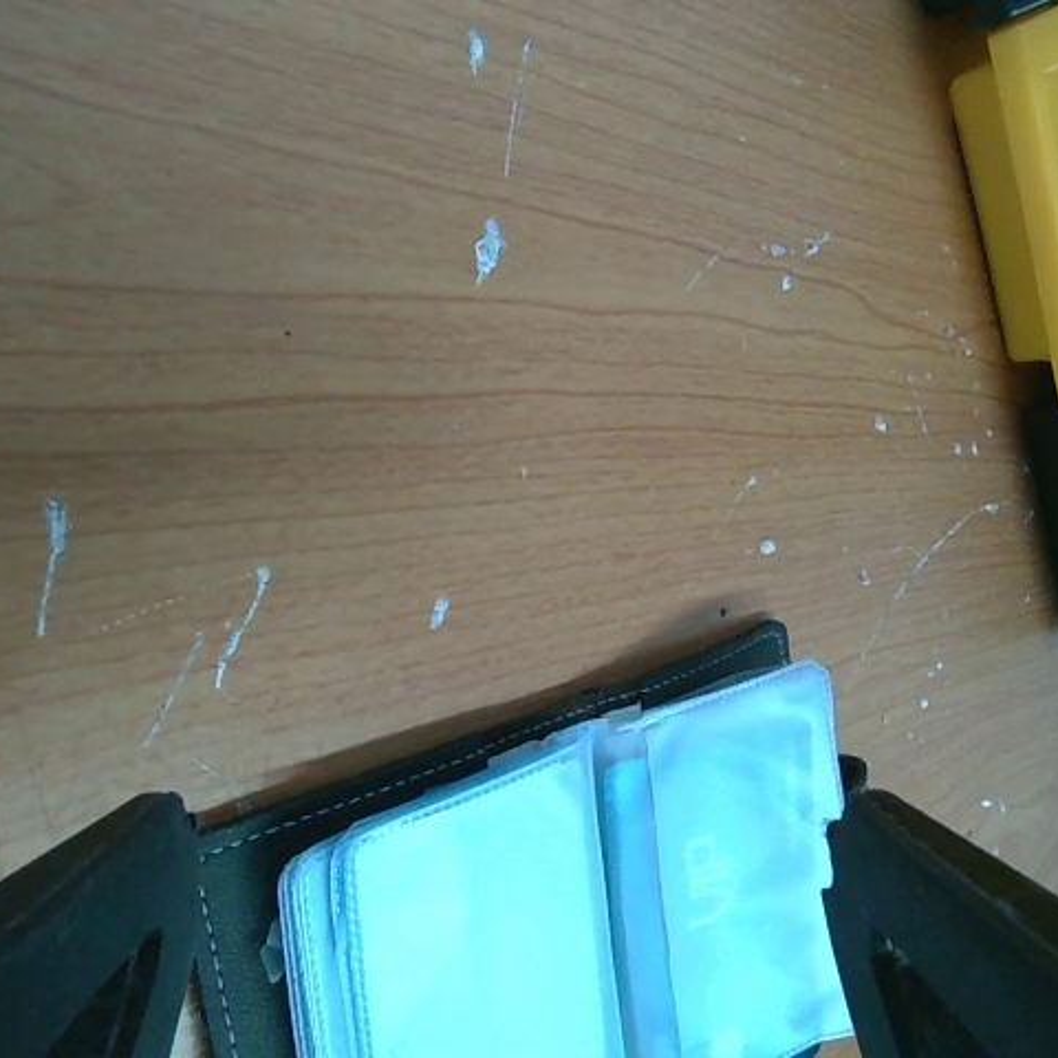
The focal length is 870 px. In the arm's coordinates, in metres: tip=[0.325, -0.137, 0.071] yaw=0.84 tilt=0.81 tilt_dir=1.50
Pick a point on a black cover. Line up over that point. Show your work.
Black cover: at (247, 849)
Going straight down, the gripper lands at: (278, 751)
Error right in the picture ≈ -0.006 m
Error up in the picture ≈ -0.014 m
Picture right, in the arm's axes = (cos(yaw), sin(yaw)) = (cos(0.84), sin(0.84)) = (0.667, 0.745)
Picture up, in the arm's axes = (-sin(yaw), cos(yaw)) = (-0.745, 0.667)
Move = error right × picture right + error up × picture up = -0.006 × (0.667, 0.745) + (-0.014) × (-0.745, 0.667) = (0.006, -0.014) m
Target = tip + move = (0.325, -0.137) + (0.006, -0.014) = (0.331, -0.151) m
Distance to move = √(0.006² + (-0.014)²) = 0.015 m
Already lined up (within 0.02 m)? 0.015 < 0.02, so yes
